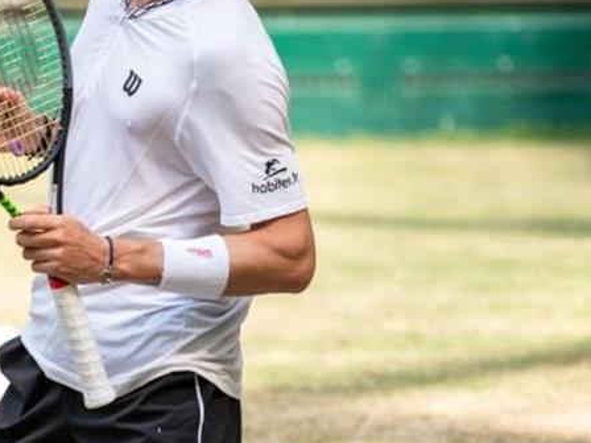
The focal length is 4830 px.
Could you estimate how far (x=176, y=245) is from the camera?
26.5ft

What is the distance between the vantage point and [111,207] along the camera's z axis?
8.46 meters

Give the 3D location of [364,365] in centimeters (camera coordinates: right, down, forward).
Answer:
(21, 45, 1497)

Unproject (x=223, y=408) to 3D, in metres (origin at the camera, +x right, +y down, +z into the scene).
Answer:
(-0.13, 0.33, 8.52)

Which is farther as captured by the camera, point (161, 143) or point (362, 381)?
point (362, 381)

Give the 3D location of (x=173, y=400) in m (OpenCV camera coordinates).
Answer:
(-0.21, 0.31, 8.40)

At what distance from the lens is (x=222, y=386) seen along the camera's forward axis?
28.0ft

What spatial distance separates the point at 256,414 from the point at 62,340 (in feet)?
16.8

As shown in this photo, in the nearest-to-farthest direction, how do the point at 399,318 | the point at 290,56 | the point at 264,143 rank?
1. the point at 264,143
2. the point at 399,318
3. the point at 290,56

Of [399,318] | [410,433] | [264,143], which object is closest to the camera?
[264,143]

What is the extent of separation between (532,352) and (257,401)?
5.25 feet

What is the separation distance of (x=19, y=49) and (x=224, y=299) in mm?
645

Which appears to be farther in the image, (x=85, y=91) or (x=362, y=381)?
(x=362, y=381)

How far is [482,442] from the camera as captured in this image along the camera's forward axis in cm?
1294

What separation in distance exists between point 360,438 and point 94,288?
450 centimetres

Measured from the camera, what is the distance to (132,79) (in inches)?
330

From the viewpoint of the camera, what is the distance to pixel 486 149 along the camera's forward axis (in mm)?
24004

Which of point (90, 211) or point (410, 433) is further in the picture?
point (410, 433)

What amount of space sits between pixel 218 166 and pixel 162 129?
6.9 inches

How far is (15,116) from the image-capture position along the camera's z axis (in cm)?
856

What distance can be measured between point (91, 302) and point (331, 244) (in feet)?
35.0

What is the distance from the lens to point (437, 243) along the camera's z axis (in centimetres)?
1922

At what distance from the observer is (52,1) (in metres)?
8.66
